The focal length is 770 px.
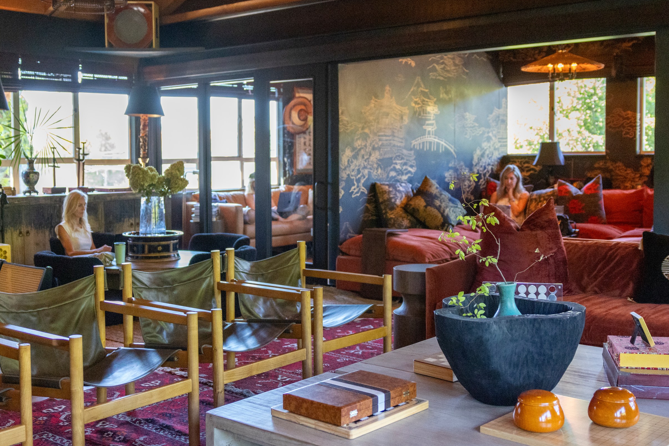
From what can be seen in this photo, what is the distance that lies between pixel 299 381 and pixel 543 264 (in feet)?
7.13

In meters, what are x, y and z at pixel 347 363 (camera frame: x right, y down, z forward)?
(0.08, 0.89, 4.89)

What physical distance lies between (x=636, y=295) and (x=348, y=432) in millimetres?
2813

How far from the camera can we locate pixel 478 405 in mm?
2567

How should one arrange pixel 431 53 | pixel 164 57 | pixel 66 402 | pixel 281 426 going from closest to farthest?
pixel 281 426 < pixel 66 402 < pixel 431 53 < pixel 164 57

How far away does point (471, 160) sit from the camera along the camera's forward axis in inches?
412

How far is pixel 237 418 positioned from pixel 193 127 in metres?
7.75

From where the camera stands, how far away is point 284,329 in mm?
4069

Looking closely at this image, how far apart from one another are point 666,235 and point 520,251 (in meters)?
1.04

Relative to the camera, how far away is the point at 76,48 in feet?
29.5

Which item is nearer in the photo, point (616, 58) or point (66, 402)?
point (66, 402)

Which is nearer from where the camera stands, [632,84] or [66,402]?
[66,402]

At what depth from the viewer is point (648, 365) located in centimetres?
265

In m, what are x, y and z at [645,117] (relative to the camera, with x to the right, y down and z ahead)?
(4.15, -1.41, 10.26)

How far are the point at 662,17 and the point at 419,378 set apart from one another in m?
3.90

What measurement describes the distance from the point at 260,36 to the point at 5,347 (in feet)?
19.3

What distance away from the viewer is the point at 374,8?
706cm

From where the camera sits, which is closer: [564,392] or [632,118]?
[564,392]

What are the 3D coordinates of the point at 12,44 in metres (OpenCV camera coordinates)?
(-3.63, -2.01, 8.53)

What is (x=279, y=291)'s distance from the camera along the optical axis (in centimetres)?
398

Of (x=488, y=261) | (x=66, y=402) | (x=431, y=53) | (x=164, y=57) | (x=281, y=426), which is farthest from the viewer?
(x=164, y=57)

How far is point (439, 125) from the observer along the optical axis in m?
9.67

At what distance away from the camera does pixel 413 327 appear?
188 inches
